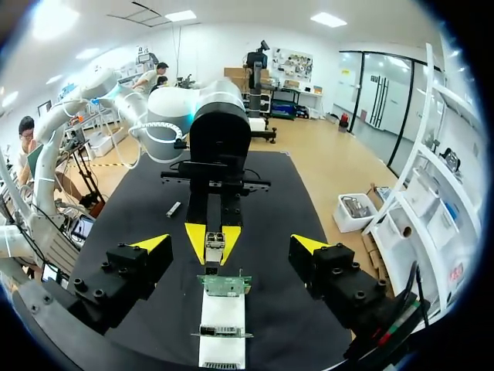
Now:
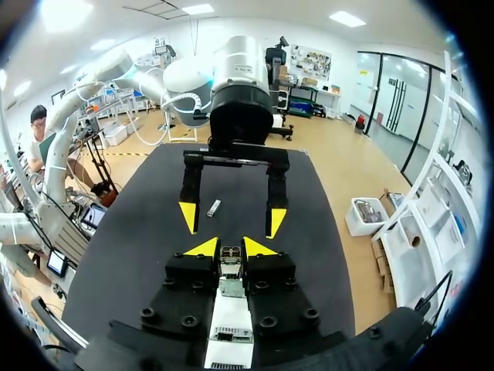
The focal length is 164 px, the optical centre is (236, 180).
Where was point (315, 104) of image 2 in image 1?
[298, 106]
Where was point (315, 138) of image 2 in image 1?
[298, 139]
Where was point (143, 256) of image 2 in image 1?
hidden
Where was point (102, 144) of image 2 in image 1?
[88, 156]
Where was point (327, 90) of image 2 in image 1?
[309, 91]
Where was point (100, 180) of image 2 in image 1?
[88, 192]
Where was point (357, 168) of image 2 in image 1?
[342, 166]
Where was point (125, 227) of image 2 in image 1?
[113, 235]
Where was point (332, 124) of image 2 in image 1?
[315, 125]
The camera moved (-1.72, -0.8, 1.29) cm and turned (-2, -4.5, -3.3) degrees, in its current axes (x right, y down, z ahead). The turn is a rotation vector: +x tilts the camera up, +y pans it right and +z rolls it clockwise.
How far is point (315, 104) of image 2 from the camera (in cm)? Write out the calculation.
Match in image 1: (298, 106)
Lens distortion: too large to triangulate
Depth by eye ≈ 298.1 cm
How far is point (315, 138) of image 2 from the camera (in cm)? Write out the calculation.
Match in image 1: (298, 139)
Lens distortion: too large to triangulate
Depth by eye ≈ 232.6 cm
